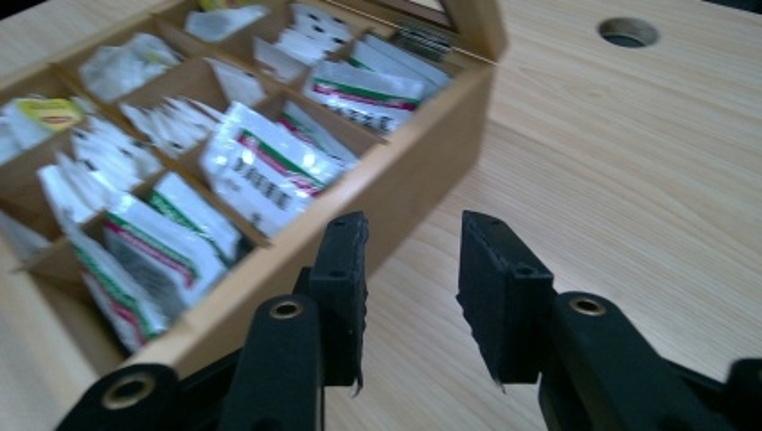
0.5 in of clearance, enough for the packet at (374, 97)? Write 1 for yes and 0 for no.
0
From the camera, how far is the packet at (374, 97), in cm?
19.6
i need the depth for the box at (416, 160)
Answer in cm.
18.9
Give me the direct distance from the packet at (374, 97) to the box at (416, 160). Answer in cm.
3.9
